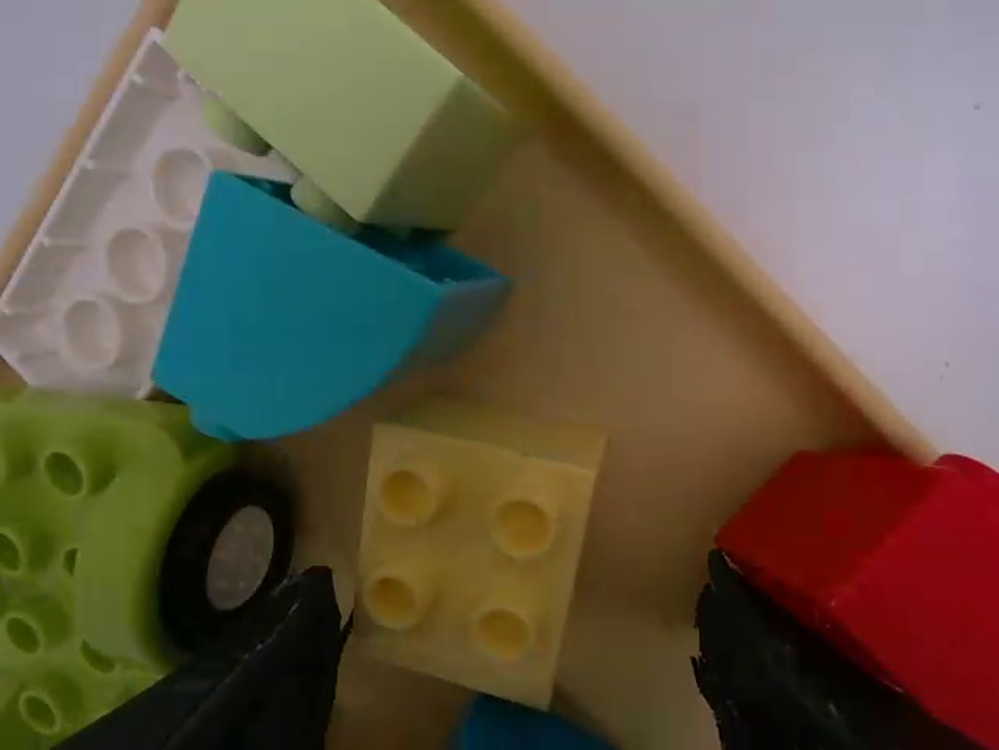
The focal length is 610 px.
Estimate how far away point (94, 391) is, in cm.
10.6
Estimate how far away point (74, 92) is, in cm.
11.5
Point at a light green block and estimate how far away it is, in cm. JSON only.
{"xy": [337, 102], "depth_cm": 6.8}
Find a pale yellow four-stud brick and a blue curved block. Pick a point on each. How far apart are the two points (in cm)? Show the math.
Pale yellow four-stud brick: at (476, 547), depth ≈ 8.6 cm
Blue curved block: at (295, 311), depth ≈ 7.4 cm
Gap across the image ≈ 3.8 cm
Depth gap = 8.6 − 7.4 = 1.2 cm
Total distance = √(gap across the image² + depth gap²) = √(3.8² + 1.2²) = 4.0 cm
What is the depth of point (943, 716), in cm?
6.3
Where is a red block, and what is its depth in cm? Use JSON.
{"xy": [884, 564], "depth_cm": 6.4}
